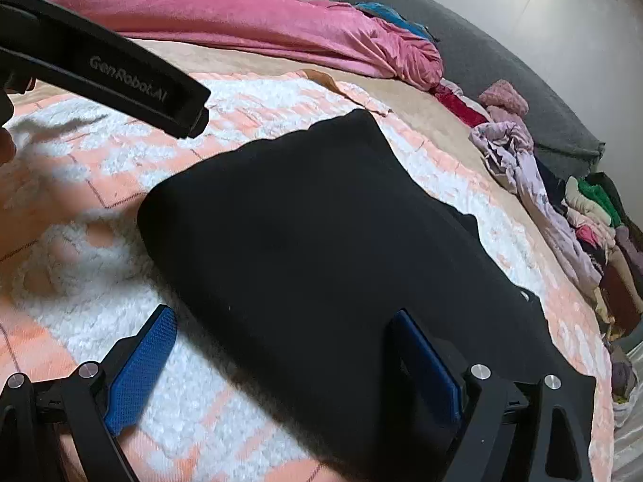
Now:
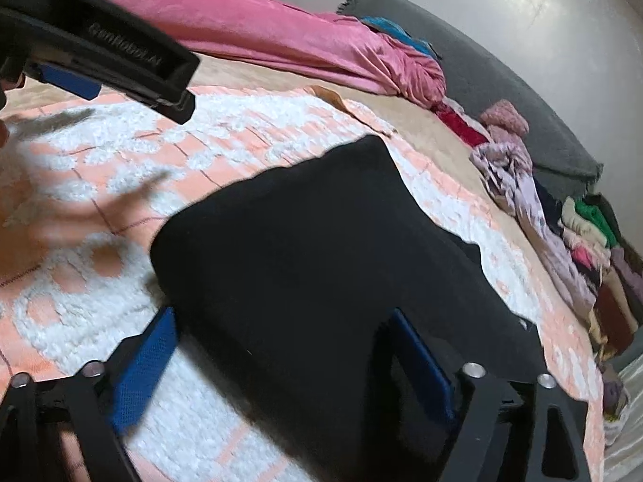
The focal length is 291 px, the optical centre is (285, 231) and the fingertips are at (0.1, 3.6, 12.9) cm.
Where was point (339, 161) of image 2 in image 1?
[328, 135]
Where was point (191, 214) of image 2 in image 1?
[176, 186]
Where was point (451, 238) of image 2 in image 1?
[448, 211]
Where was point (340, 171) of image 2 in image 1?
[329, 144]
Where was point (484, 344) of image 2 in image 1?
[488, 324]
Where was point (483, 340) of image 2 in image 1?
[487, 320]
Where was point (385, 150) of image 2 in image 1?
[375, 125]
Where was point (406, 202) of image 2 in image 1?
[400, 176]
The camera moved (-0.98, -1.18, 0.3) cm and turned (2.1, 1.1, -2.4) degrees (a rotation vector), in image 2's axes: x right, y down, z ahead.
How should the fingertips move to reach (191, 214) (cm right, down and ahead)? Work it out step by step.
Match in image 1: (176, 186)
Lens distortion: too large to triangulate
Estimated depth ≈ 11.2 cm
Right of the camera ≈ -3.8 cm
Down from the camera ≈ -0.7 cm
Offset = (right, down, depth) - fingertips = (-3.8, -0.7, 11.2) - (0.1, 3.6, 12.9) = (-3.9, -4.3, -1.7) cm
Between the fingers? no
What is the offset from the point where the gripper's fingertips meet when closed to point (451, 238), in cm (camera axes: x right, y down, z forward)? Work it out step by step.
Match in image 1: (448, 211)
Lens distortion: too large to triangulate
Estimated depth ≈ 23.2 cm
Right of the camera ≈ 15.0 cm
Down from the camera ≈ 0.6 cm
Offset = (right, down, depth) - fingertips = (15.0, 0.6, 23.2) - (0.1, 3.6, 12.9) = (14.9, -3.0, 10.3) cm
Between the fingers? no
